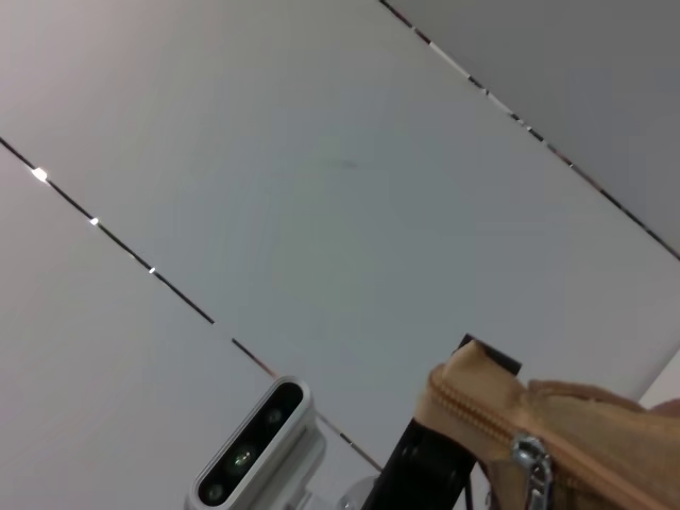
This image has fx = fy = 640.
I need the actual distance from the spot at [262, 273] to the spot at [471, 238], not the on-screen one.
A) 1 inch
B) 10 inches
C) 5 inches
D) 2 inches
B

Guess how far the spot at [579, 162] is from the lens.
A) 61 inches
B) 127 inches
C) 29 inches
C

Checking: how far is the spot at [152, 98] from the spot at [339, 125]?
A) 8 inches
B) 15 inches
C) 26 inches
A

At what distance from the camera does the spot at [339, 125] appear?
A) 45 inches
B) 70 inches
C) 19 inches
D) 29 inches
D

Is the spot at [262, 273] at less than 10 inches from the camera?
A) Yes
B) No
B

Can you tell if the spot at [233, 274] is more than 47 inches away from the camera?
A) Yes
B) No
B

